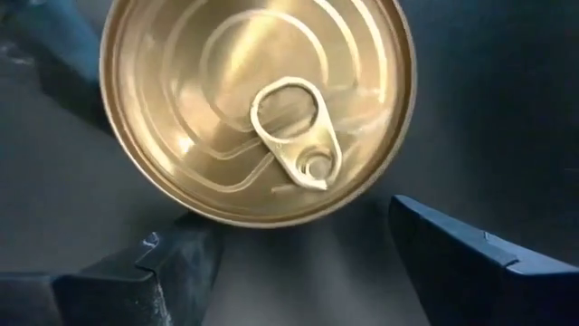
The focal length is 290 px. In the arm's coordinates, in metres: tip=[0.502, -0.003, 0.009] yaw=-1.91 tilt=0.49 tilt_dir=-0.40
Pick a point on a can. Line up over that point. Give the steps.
Can: pixel (253, 100)
Where the gripper would land: (317, 213)
Offset right in the picture ≈ -0.023 m
Offset up in the picture ≈ 0.034 m
Picture right, in the arm's axes = (cos(yaw), sin(yaw)) = (cos(-1.91), sin(-1.91)) = (-0.333, -0.943)
Picture up, in the arm's axes = (-sin(yaw), cos(yaw)) = (0.943, -0.333)
Move = offset right · picture right + offset up · picture up = -0.023 · (-0.333, -0.943) + 0.034 · (0.943, -0.333) = (0.040, 0.010) m
Target = tip + move = (0.502, -0.003) + (0.040, 0.010) = (0.542, 0.007) m
Length of the move = √(0.040² + 0.010²) = 0.041 m
Already lined up (within 0.02 m)? 0.041 ≥ 0.02, so no
